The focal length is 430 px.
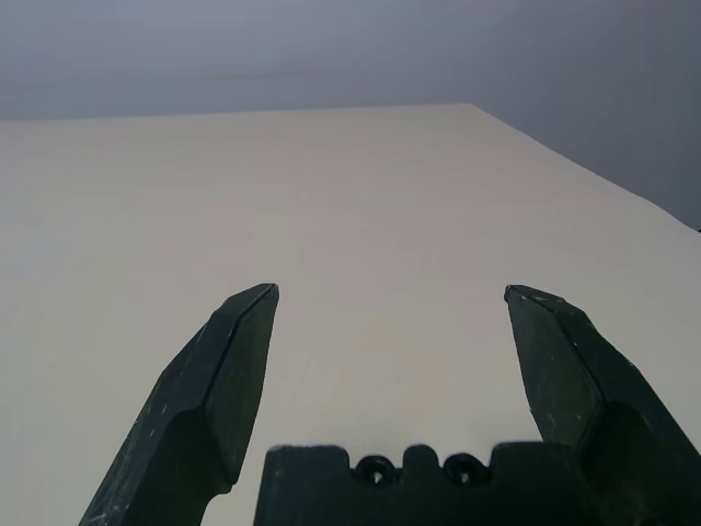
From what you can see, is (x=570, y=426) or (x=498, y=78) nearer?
(x=570, y=426)

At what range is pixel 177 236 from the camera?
39.1 centimetres

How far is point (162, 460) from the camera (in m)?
0.07

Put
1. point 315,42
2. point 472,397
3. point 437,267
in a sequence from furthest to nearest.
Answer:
point 315,42 → point 437,267 → point 472,397

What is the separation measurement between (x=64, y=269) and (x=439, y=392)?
304mm

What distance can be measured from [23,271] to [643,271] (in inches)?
19.24

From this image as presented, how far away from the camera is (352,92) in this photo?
0.79 meters

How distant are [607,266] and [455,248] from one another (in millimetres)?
120

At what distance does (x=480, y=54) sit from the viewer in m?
0.79

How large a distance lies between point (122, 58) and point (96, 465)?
0.73 m

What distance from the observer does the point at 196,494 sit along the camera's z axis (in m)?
0.08

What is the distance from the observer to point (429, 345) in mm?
258

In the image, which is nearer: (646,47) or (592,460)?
(592,460)

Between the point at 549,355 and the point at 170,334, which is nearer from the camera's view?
the point at 549,355

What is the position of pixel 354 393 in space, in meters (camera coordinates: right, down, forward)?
(0.005, 0.069, 0.226)

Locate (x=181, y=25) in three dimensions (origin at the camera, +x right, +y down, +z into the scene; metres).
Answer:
(-0.269, -0.392, 0.705)

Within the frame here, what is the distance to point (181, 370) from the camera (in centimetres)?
8.3

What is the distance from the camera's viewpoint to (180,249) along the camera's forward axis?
1.210 ft

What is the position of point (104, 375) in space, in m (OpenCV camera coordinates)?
(-0.133, 0.062, 0.237)

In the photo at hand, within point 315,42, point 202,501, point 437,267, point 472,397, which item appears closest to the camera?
point 202,501

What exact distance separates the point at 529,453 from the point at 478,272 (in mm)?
278

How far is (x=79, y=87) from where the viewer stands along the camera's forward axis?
0.73 metres

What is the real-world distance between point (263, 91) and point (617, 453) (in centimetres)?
79.4
